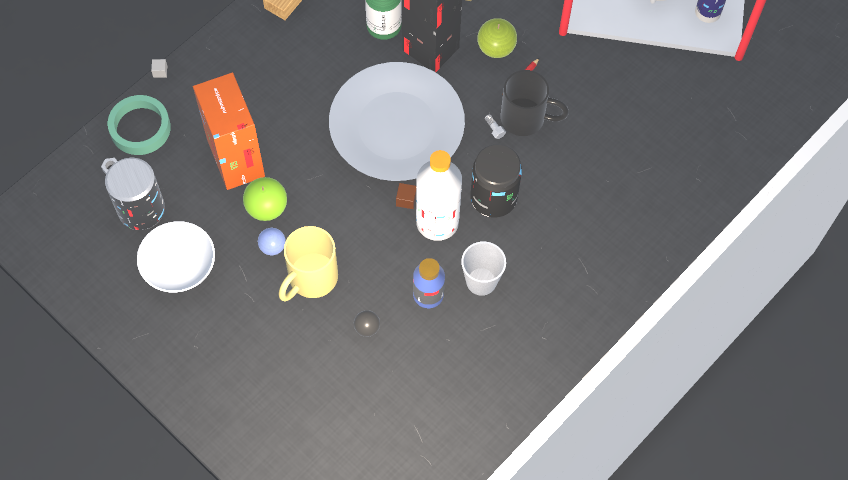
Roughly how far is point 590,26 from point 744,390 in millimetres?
1001

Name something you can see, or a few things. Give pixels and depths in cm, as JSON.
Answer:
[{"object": "cube", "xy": [406, 196], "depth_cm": 221.7}, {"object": "plate", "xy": [395, 119], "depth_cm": 230.1}]

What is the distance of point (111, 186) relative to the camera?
6.980ft

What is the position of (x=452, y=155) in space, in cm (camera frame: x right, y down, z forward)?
(4.6, -13.6, 227.9)

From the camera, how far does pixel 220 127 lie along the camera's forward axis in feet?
6.90

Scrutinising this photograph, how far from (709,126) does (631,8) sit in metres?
0.25

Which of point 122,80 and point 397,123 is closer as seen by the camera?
point 397,123

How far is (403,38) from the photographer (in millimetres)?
2324

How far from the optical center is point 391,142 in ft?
7.49

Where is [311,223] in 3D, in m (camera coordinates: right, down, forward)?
(-0.177, -0.026, 2.227)

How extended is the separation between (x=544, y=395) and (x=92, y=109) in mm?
1575

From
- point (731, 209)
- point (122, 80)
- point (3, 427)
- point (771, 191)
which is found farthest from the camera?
point (122, 80)

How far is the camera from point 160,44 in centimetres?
333.3

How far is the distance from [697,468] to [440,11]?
1227 millimetres

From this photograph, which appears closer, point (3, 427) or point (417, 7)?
point (417, 7)

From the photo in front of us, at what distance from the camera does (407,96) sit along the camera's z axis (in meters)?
2.32

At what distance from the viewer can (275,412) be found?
82.60 inches

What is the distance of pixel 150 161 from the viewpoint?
7.446 ft
